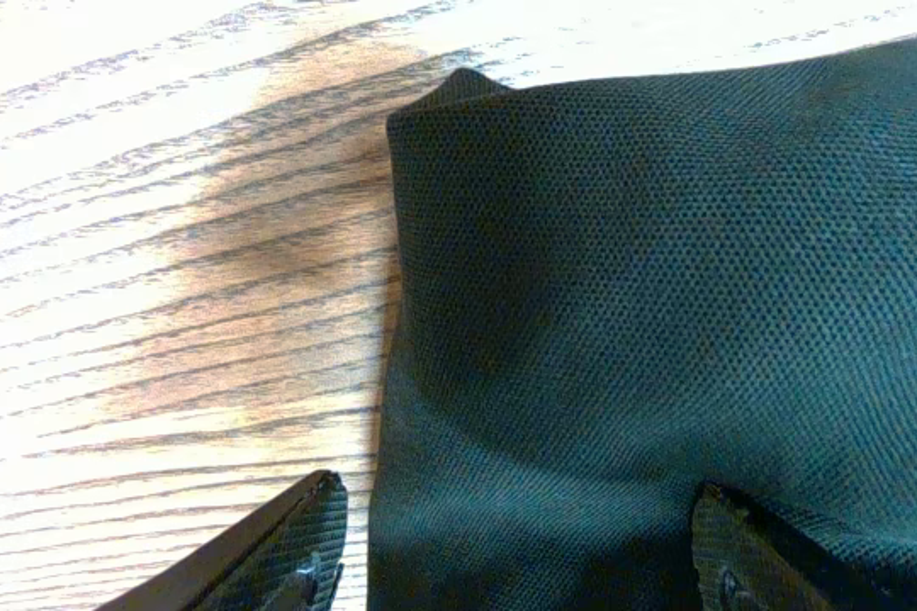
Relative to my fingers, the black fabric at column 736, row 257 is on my right.
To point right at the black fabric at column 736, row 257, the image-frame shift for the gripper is up.
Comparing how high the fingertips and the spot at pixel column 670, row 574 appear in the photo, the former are higher.
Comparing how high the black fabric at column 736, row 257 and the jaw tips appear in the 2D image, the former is higher.
